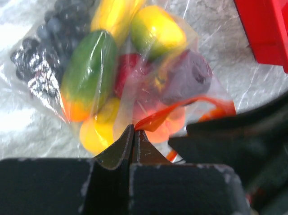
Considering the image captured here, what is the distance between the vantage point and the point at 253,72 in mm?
401

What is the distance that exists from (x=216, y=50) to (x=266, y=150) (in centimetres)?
27.7

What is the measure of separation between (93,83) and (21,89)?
104 millimetres

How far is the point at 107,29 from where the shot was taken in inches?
8.07

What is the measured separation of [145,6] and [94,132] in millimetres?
183

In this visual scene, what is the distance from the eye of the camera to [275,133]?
0.104 metres

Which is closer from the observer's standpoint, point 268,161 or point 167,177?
point 167,177

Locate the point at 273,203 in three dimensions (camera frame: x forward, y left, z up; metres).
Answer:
(0.117, -0.087, -0.064)

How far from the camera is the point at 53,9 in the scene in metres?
0.218

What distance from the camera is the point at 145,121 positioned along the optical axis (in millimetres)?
139

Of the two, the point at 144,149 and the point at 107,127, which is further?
the point at 107,127

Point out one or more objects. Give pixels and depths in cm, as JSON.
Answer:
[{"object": "fake food", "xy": [90, 72], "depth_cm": 19.6}]

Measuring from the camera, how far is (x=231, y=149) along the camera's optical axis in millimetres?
130

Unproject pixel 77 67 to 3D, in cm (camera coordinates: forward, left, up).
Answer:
(20.0, 7.5, 4.7)

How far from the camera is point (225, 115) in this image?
0.175 m

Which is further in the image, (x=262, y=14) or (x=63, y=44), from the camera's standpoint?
(x=262, y=14)

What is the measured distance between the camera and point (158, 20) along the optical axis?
0.224m

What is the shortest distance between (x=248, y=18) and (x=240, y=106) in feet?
0.615
